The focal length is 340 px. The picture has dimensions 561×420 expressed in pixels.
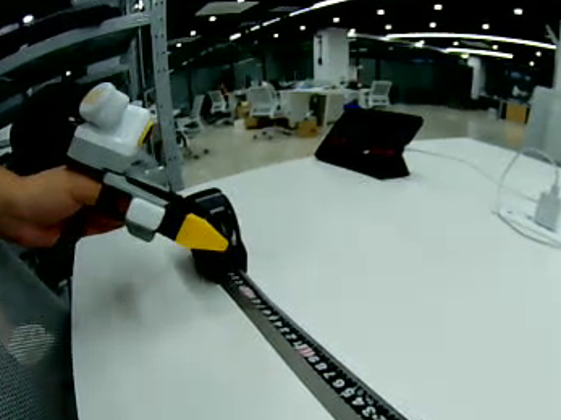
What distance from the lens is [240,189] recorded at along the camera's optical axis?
0.61 m

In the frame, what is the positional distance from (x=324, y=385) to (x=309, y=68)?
641.2 centimetres

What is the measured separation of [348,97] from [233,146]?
1.79m

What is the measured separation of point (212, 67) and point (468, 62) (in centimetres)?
450.6

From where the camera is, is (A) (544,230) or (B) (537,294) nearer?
(B) (537,294)

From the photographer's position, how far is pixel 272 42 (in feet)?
19.02

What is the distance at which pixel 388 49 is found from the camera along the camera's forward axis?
5.63m

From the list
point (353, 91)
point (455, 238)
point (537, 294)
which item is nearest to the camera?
point (537, 294)

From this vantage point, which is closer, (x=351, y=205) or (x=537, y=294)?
(x=537, y=294)

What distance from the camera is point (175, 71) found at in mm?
5502

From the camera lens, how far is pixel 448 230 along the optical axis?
0.41 meters

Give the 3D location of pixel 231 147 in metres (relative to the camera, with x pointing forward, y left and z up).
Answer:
(4.134, 0.602, 0.774)

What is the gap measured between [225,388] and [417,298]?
7.36 inches

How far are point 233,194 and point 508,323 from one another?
0.47 meters

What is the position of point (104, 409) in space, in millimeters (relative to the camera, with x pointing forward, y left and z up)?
(207, 145, -138)

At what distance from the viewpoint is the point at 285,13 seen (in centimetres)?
547.3

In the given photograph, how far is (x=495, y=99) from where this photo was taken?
495.9cm

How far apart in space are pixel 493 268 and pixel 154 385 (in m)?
0.35

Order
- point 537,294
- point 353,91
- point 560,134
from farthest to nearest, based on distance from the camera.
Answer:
point 353,91 → point 560,134 → point 537,294

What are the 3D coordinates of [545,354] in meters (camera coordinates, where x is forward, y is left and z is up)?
(0.196, -0.213, -0.106)

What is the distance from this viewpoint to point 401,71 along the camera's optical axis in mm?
5632

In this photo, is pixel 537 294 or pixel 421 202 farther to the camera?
pixel 421 202

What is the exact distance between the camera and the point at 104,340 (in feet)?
0.94
